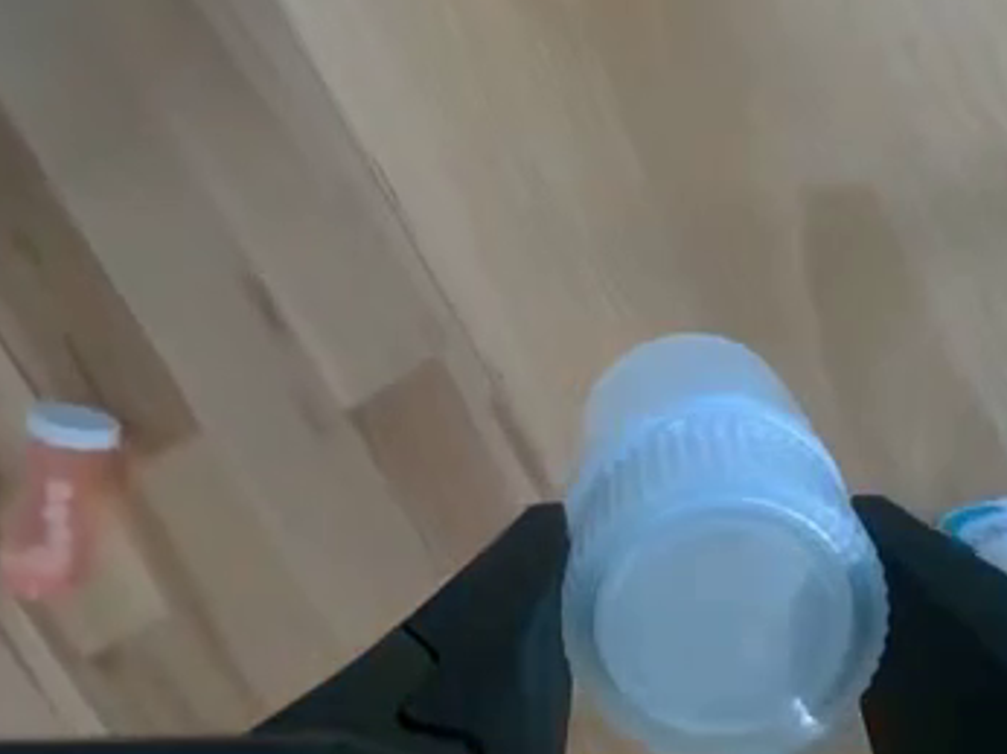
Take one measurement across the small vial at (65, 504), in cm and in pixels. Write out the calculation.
Physical size ≈ 2.8 cm
Edges: (16, 493), (99, 512)
Apparent size = √((99 - 16)² + (512 - 493)²) = 85 px
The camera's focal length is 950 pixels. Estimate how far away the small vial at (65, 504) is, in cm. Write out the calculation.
Depth = focal length × physical size / apparent size = 950 × 2.8 / 85 = 31.3 cm
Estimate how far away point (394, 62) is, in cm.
17.2
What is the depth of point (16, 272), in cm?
31.5
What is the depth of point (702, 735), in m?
0.09
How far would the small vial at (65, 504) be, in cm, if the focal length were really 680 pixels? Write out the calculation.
Depth = focal length × physical size / apparent size = 680 × 2.8 / 85 = 22.4 cm
